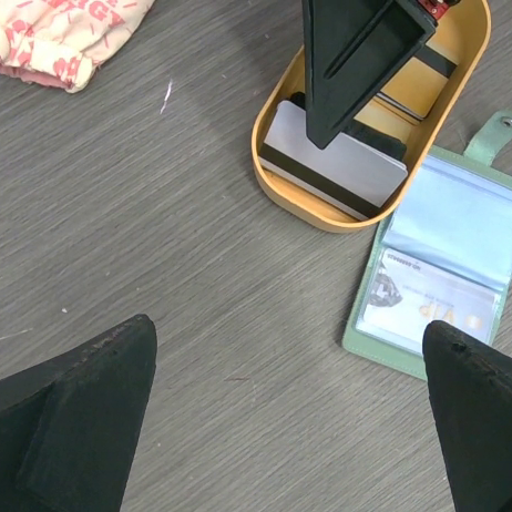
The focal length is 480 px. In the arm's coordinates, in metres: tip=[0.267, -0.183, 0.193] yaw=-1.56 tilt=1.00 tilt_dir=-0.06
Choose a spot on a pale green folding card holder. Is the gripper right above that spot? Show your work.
Pale green folding card holder: at (467, 169)
Going straight down, the gripper lands at: (267, 327)
Gap right in the image ≈ 0.141 m
Gap up in the image ≈ 0.110 m
Image right, in the arm's axes = (cos(yaw), sin(yaw)) = (cos(-1.56), sin(-1.56)) = (0.011, -1.000)
Image up, in the arm's axes = (-sin(yaw), cos(yaw)) = (1.000, 0.011)
Move = gap right × image right + gap up × image up = 0.141 × (0.011, -1.000) + 0.110 × (1.000, 0.011) = (0.112, -0.140) m
New position = tip + move = (0.267, -0.183) + (0.112, -0.140) = (0.379, -0.323) m
Distance to move = √(0.112² + (-0.140)²) = 0.179 m
Lined up (within 0.02 m)? 0.179 ≥ 0.02, so no
